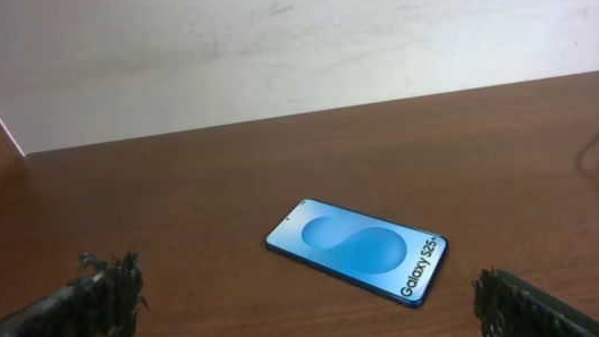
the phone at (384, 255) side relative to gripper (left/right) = right
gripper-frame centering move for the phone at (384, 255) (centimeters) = right by 6.0 and down by 14.5
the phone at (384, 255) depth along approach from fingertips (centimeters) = 17.7
